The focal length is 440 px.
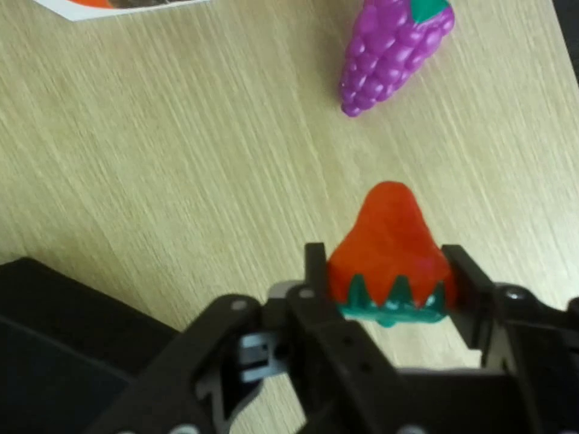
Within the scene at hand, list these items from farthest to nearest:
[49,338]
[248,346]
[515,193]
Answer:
[515,193]
[49,338]
[248,346]

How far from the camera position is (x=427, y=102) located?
0.885 feet

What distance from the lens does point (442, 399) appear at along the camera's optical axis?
8.6cm

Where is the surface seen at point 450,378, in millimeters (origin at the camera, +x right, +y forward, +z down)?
(34, 93, 35)

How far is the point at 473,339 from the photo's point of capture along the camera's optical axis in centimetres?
13.8

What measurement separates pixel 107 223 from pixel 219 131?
0.093 metres

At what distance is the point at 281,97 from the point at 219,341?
0.648 feet

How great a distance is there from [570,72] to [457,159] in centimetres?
8.5

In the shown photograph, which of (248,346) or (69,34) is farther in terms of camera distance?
(69,34)

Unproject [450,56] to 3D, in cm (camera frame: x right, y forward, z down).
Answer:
(9.8, 26.5, -9.7)

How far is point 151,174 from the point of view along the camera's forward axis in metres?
0.282

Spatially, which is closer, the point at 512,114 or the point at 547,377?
the point at 547,377

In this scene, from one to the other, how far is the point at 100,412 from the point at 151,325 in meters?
0.080

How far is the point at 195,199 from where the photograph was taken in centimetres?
28.4

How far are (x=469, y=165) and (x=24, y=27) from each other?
28.1 cm

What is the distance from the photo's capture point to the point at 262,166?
10.99 inches

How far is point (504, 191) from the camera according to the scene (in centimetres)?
27.8

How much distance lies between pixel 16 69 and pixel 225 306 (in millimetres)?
241

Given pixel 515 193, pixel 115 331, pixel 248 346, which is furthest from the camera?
pixel 515 193

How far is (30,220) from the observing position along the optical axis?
0.288m

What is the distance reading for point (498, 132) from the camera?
0.272 m

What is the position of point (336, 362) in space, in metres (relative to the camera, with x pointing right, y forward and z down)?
(0.010, 0.089, 0.029)

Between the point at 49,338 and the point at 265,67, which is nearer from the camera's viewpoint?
the point at 49,338
